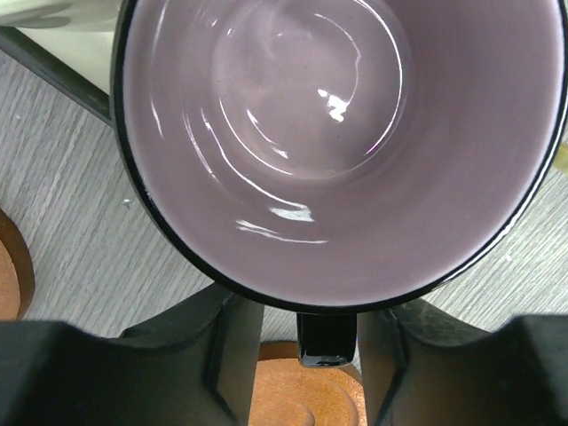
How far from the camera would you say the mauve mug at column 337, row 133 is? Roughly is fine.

About 11 cm.

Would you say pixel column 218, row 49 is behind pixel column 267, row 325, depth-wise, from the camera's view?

No.

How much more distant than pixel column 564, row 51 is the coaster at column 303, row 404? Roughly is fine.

About 14 cm.

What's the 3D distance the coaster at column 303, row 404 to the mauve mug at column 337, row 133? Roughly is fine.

About 16 cm.

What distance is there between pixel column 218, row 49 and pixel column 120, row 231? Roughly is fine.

About 11 cm.

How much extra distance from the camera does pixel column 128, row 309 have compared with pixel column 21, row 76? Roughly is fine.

About 4 cm.

